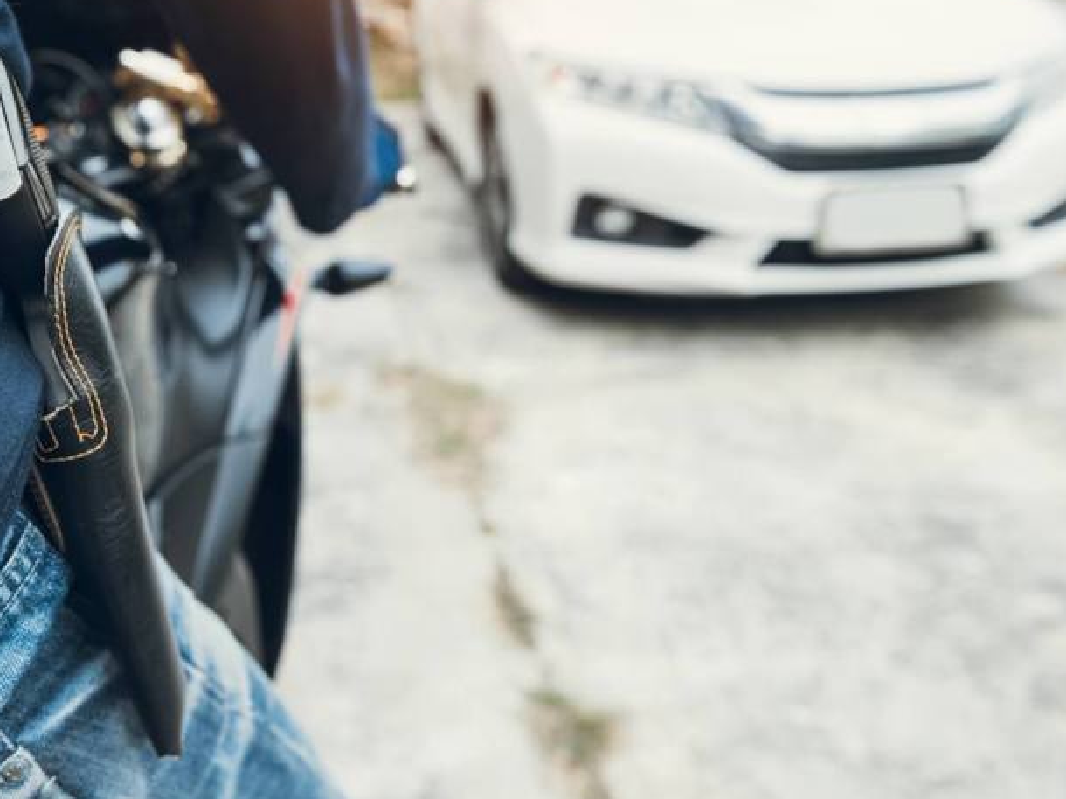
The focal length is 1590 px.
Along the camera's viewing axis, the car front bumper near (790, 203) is 13.4 feet out.
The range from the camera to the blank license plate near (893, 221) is 13.4 feet.
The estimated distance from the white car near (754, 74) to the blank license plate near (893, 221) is 1.7 feet.
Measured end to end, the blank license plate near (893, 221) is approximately 1.2 feet.
